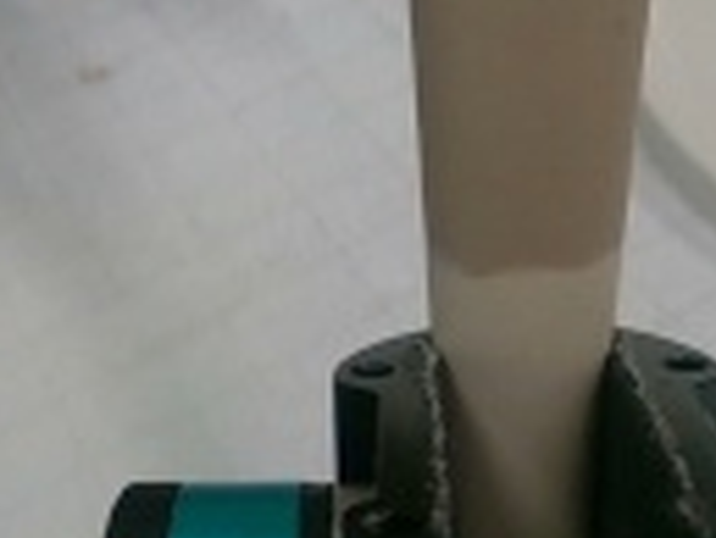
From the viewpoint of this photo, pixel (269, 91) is 0.32 metres away.
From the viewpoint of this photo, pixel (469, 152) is 0.08 metres away.
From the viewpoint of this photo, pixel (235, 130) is 0.31 metres away.
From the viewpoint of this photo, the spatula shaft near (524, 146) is 0.08 metres away.
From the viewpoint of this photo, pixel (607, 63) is 0.08 metres away.
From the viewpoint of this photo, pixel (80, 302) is 0.28 metres away.
